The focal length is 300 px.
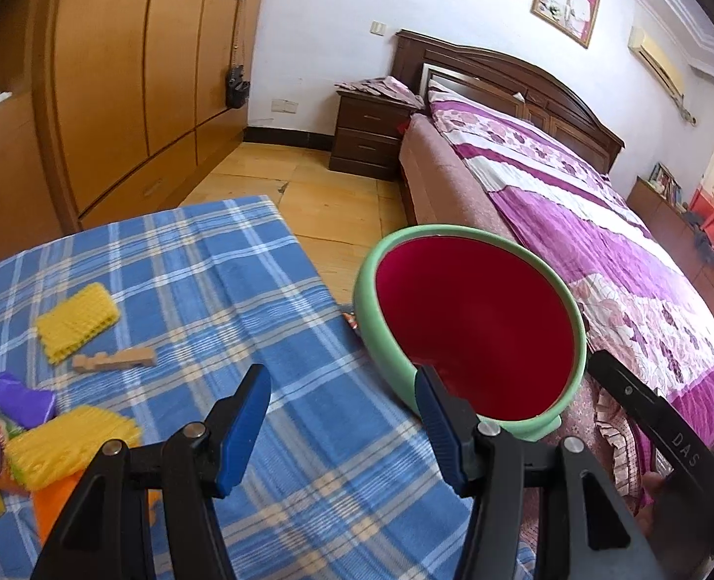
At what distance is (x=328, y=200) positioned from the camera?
1.504m

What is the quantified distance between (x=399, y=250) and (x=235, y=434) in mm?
265

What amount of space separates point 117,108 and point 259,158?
4.025 feet

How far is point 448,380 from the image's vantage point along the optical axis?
18.33 inches

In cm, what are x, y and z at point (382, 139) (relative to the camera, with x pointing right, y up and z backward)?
(15.6, 88.2, -161.7)

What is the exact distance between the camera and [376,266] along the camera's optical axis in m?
0.263

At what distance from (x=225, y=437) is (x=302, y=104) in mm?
2156

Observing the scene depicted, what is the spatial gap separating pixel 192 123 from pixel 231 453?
1473 mm

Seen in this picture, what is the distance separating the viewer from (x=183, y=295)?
23.2cm

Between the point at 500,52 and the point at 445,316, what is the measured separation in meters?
2.057

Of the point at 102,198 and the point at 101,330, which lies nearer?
the point at 101,330

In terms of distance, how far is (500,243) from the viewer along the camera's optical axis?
1.099 feet

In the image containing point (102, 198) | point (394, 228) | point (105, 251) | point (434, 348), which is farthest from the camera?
point (394, 228)

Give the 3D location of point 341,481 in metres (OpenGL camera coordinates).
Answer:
(-0.008, -0.117, -0.159)

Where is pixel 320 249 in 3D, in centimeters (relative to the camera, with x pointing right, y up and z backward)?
(-14.8, 16.4, -121.9)

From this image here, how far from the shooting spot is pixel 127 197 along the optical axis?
30.58 inches

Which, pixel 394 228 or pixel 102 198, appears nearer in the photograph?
pixel 102 198

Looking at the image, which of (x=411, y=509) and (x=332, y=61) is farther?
(x=332, y=61)

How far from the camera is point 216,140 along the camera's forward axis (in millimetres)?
1405

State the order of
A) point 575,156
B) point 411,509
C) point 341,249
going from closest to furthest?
1. point 411,509
2. point 341,249
3. point 575,156

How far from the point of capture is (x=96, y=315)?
7.01 inches

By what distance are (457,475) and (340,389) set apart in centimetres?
14.6

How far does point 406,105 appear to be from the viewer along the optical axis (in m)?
1.476
